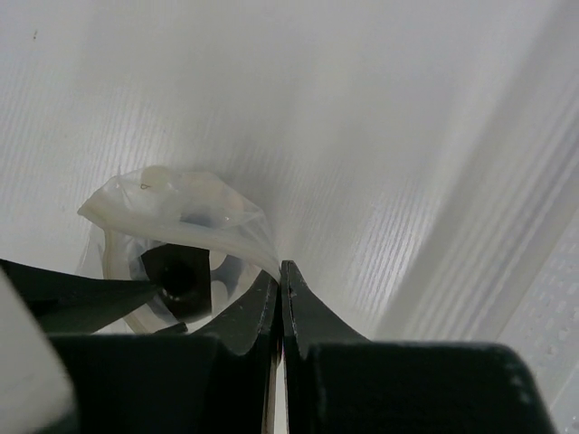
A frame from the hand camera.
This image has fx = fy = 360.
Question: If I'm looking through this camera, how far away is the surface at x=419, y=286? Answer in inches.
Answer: 9

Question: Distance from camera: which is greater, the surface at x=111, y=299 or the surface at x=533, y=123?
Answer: surface at x=533, y=123

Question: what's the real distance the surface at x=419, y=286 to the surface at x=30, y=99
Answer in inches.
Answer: 12

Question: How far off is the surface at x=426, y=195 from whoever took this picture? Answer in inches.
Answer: 9

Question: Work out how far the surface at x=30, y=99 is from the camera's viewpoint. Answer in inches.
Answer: 9

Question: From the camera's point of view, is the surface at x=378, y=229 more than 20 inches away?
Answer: No.

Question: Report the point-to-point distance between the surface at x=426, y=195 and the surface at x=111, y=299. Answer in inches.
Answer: 8

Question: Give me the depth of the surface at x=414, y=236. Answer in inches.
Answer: 9

